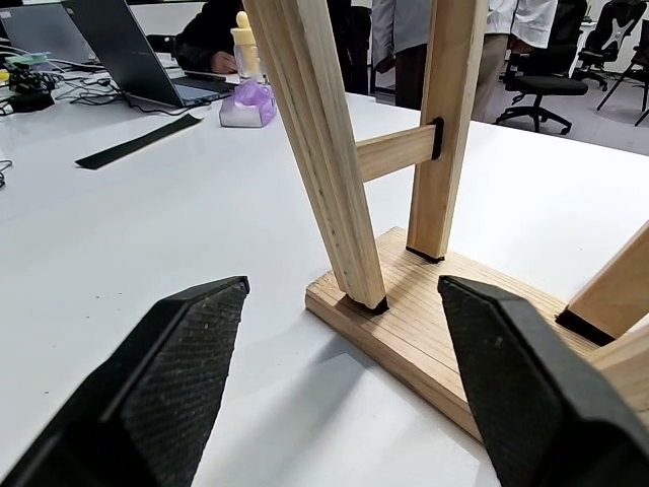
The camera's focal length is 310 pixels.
What's the z-distance of point <623, 161> from the camera?
Answer: 51.9 centimeters
What's the z-distance of point <460, 319> from the camera?
Answer: 8.5 centimeters
What's the z-distance of point <292, 71> from the camera?
Answer: 13.4 centimeters
What's the z-distance of point <112, 96> from the camera?
Answer: 87.8 centimeters
What's the z-distance of point <323, 17> from the camera?
Answer: 12.4 centimeters
What's the z-distance of point <177, 369> from the camera?
Answer: 6.2 centimeters
How far back from the lens is point <316, 392>?
Answer: 21.7 centimeters
